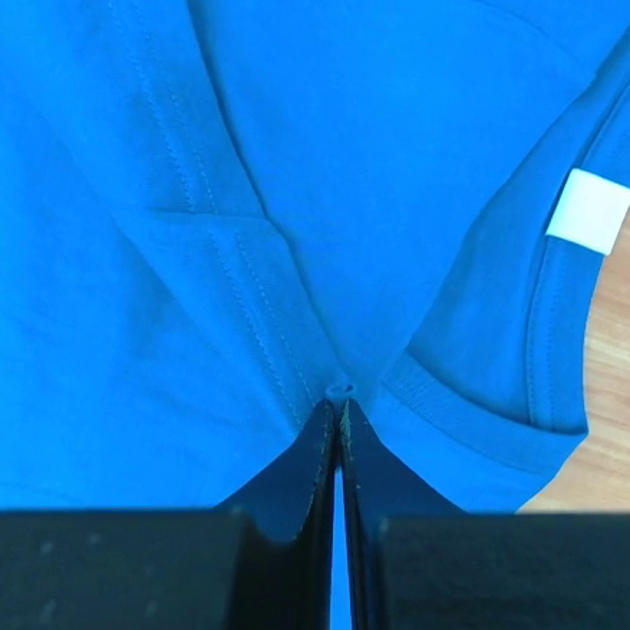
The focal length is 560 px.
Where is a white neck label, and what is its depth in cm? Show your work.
Location: (594, 204)
Edges: (578, 243), (603, 179)
Size in pixels = √((603 - 578)² + (243 - 179)²) = 69 px
Real size ≈ 2.5 cm
Distance = focal length × real size / size in pixels = 560 × 2.5 / 69 = 20.3 cm
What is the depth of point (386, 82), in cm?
18.3
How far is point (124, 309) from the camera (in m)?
0.19
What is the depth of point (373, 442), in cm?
11.2
